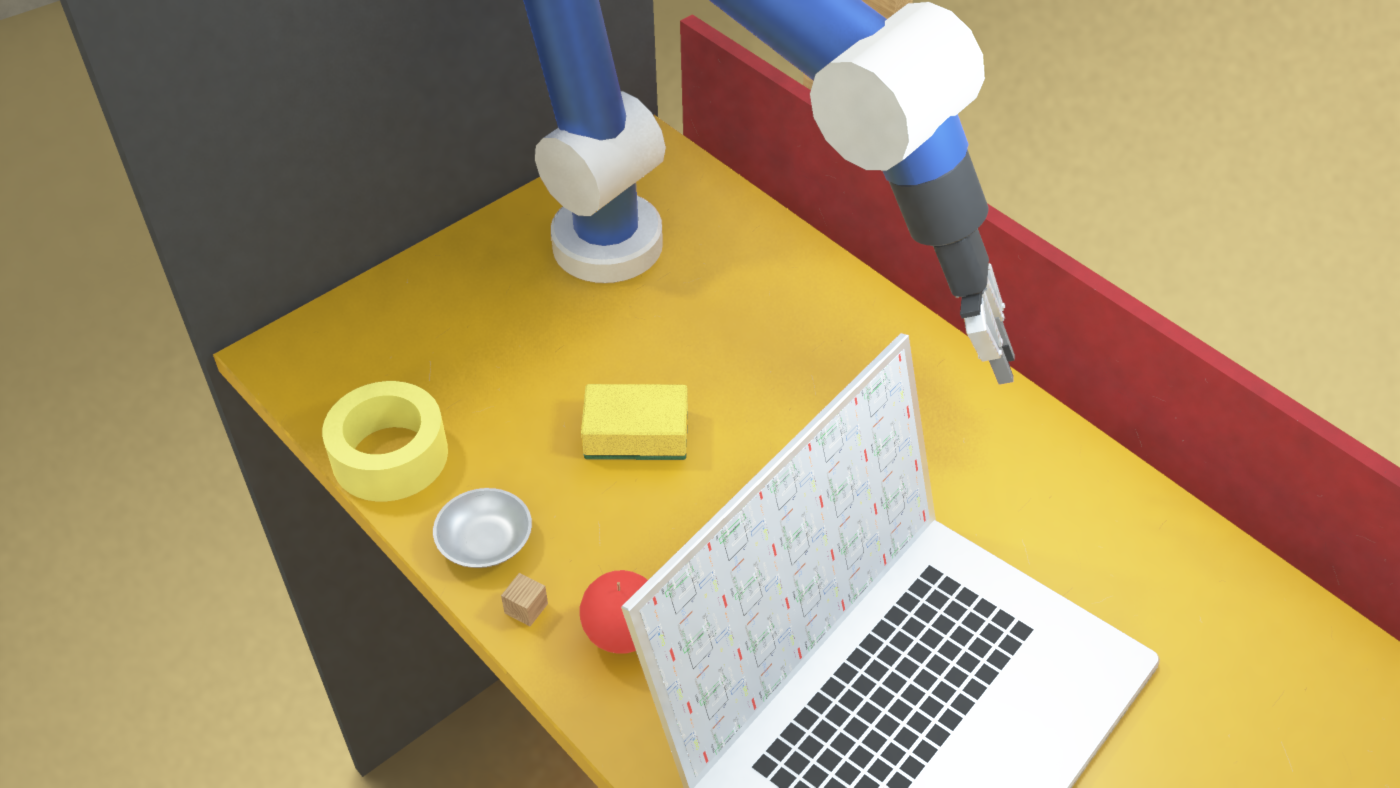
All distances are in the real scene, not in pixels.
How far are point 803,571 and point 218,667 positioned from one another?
1468mm

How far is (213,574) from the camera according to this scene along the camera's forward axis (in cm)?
252.4

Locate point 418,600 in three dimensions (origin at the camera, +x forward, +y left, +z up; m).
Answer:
(2.102, 0.398, -0.292)

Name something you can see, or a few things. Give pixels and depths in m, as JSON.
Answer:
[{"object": "block", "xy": [524, 599], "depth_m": 1.328}, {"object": "laptop", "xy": [870, 628], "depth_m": 1.322}]

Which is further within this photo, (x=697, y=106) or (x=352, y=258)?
(x=697, y=106)

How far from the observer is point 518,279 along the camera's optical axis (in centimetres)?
164.6

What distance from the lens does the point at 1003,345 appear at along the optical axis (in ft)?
4.418

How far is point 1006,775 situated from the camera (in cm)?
122.4

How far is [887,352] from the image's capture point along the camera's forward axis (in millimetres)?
1254

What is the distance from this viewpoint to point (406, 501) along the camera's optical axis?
1.440m

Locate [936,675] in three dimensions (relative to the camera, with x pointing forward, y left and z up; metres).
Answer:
(1.289, -0.205, -0.244)

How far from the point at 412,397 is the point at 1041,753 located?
26.73 inches

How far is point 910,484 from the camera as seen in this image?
1.345 metres

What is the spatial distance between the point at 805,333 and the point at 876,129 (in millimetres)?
466

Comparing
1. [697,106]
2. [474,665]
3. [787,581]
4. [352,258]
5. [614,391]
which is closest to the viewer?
[787,581]

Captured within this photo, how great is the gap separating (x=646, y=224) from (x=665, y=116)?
175.2 cm

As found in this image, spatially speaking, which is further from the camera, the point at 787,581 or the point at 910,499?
the point at 910,499

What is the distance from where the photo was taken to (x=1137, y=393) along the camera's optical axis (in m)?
1.503
